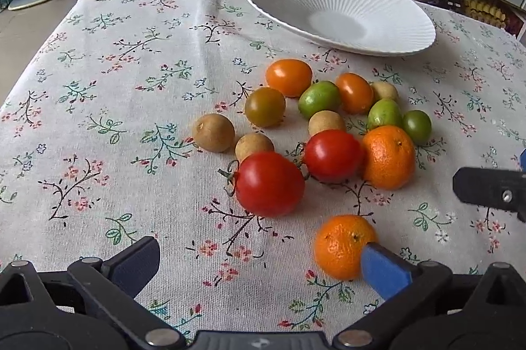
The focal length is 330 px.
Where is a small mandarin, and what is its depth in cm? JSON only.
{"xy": [342, 252], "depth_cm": 16.0}
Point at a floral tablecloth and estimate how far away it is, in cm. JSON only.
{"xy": [103, 95], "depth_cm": 24.7}
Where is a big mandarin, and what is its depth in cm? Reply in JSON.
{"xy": [389, 156], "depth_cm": 19.5}
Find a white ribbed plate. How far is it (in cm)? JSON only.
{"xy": [397, 40], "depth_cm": 29.6}
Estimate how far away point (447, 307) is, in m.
0.080
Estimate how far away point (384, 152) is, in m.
0.197
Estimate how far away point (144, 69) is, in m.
0.269
